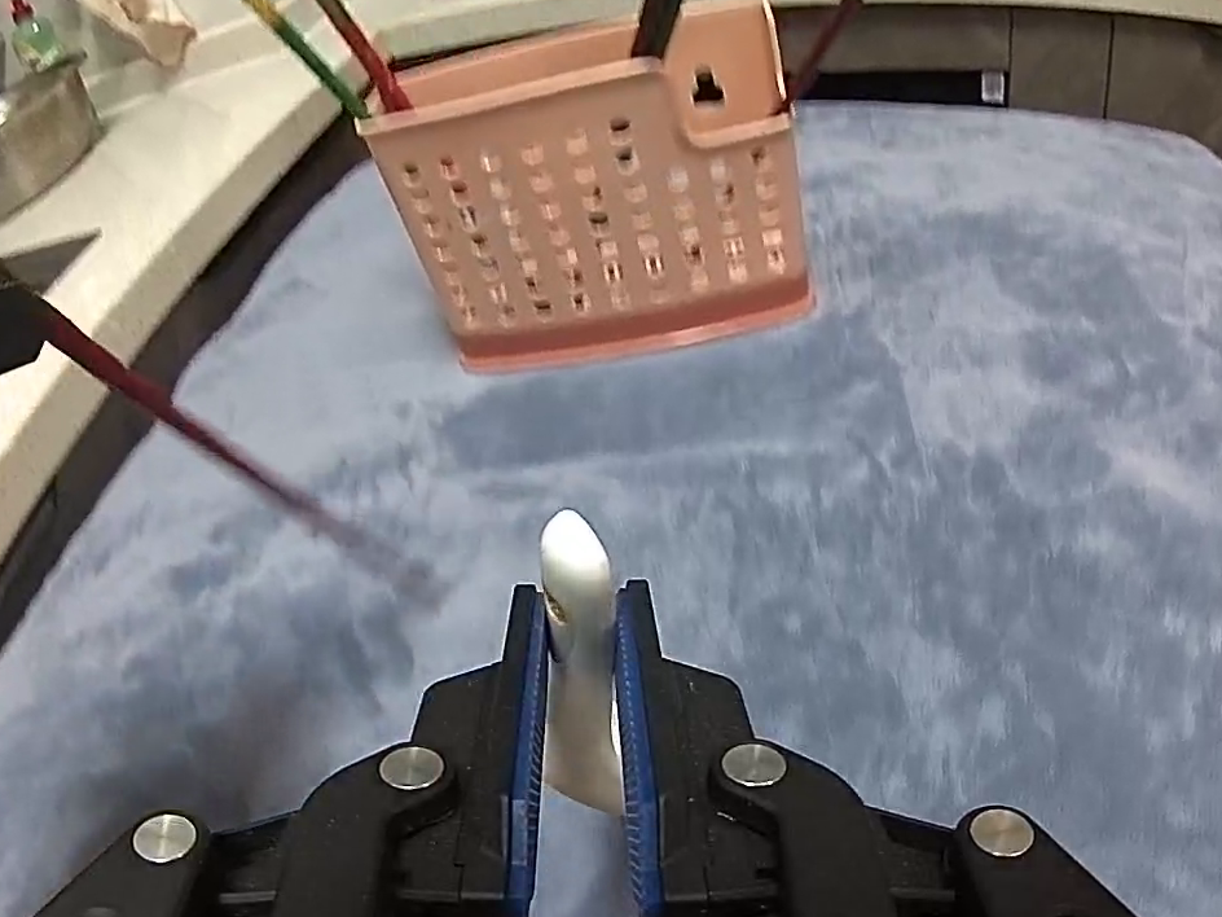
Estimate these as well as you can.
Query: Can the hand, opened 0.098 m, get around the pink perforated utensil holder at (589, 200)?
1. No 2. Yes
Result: 1
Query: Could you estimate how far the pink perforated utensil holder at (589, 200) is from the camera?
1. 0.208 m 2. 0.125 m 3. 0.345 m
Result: 3
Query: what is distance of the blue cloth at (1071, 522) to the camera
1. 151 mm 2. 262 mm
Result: 2
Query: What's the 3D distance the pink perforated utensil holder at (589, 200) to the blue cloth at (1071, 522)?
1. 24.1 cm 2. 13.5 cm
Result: 1
